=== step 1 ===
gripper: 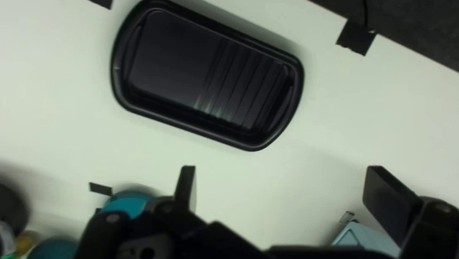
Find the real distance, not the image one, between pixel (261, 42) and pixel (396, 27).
Around 46.3 in, point to point.
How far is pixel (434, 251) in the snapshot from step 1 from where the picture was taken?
Roughly 3.4 in.
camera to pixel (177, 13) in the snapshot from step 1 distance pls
The depth is 15.7 in.
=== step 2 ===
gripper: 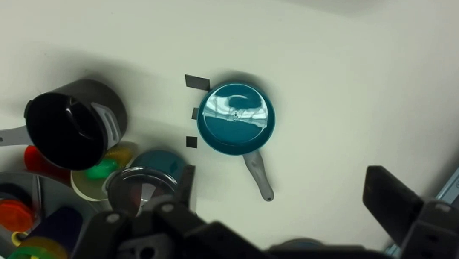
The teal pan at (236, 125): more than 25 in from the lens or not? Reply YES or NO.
NO
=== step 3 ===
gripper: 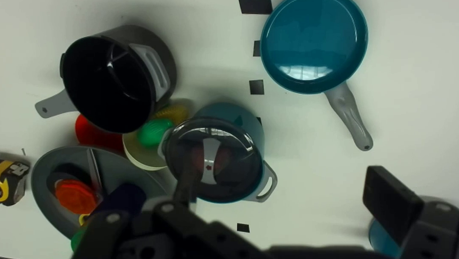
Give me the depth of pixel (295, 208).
It's about 19.3 in away.
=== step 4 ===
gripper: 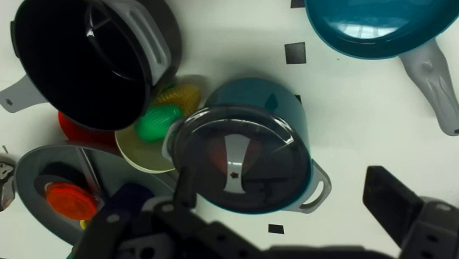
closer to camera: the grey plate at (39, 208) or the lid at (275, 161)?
Should be the lid.
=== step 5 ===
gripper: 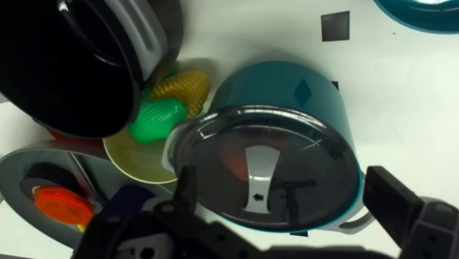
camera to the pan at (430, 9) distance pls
Around 7.7 in.
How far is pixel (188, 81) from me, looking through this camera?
It's roughly 9.3 in from the lens.
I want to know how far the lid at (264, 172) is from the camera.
About 7.1 in.
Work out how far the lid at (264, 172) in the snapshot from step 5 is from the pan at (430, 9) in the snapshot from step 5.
About 5.5 in, straight-line.
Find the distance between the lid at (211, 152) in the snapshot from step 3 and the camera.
The lid at (211, 152) in the snapshot from step 3 sits about 13.7 in away.
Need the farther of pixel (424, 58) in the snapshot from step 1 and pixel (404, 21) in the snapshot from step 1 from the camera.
Pixel (404, 21) in the snapshot from step 1 sits farther back.
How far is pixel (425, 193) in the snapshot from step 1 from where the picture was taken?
Roughly 23.0 in.
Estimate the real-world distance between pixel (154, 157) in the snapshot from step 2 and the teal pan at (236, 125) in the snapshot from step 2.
They're about 5.3 in apart.
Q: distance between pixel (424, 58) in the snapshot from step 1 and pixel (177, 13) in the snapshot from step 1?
approx 14.3 in
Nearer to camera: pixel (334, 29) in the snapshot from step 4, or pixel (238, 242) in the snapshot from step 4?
Pixel (238, 242) in the snapshot from step 4 is closer to the camera.
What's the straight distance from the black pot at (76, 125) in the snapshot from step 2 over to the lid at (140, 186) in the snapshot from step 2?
I get 6.0 in.
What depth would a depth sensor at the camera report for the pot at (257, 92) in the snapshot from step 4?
10.7 in or so.
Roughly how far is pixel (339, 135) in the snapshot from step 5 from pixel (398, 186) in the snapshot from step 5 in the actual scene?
About 1.7 in, straight-line.
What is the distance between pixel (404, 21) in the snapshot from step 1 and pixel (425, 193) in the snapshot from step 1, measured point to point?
~39.9 in
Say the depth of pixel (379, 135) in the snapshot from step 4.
12.9 in.
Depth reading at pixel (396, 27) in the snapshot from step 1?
Maybe 53.0 in.
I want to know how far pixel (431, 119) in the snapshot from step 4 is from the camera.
Close to 12.1 in.
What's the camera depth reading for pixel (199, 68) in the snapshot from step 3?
Somewhere near 16.0 in.
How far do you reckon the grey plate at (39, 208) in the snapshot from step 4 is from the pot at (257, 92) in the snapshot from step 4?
Straight line: 14.5 in.
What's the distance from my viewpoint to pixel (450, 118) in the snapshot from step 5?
9.9 in from the camera.
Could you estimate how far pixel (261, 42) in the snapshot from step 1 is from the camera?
Roughly 16.6 in from the viewpoint.
